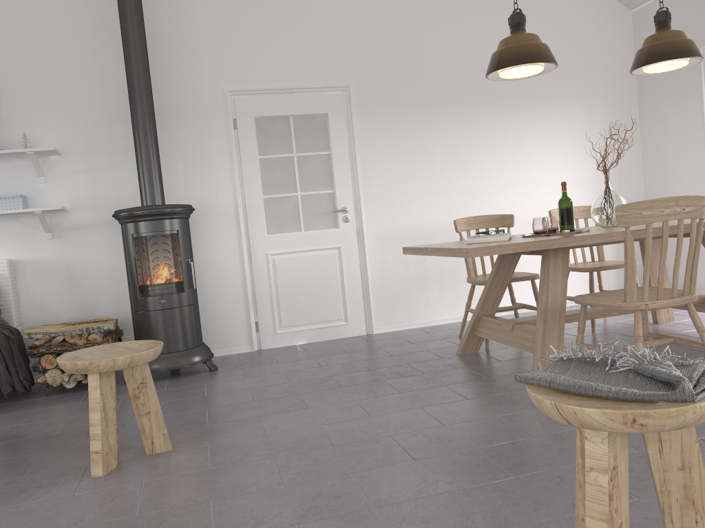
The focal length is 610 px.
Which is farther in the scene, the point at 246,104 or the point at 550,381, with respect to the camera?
the point at 246,104

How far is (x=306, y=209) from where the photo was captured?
4.97 meters

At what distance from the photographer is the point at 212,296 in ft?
15.7

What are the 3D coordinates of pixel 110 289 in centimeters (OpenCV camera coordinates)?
(-183, 19, 460)

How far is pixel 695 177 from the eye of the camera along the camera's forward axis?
5.12 meters

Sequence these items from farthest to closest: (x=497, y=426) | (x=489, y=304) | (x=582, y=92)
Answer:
1. (x=582, y=92)
2. (x=489, y=304)
3. (x=497, y=426)

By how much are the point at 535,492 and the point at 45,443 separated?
2335mm

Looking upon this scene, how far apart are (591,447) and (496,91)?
4.47 meters

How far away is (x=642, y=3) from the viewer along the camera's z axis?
546 centimetres

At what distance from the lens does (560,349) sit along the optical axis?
319 centimetres

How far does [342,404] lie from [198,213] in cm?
226

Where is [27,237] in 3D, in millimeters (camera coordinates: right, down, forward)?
(-2373, -193, 4454)

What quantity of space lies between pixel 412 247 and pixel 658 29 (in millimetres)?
2032

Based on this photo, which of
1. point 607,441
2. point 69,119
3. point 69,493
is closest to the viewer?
point 607,441

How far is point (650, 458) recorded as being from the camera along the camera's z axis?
1412 mm

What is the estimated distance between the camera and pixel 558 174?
18.0 feet

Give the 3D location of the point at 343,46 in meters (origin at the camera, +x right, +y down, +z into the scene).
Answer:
(-0.08, -1.78, 4.98)

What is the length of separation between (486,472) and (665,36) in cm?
296

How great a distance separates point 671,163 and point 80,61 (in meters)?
4.92

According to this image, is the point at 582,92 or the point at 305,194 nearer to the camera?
the point at 305,194

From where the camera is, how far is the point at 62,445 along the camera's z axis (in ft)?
9.61

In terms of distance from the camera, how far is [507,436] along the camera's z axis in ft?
8.10

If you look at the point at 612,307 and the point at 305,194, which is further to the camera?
the point at 305,194
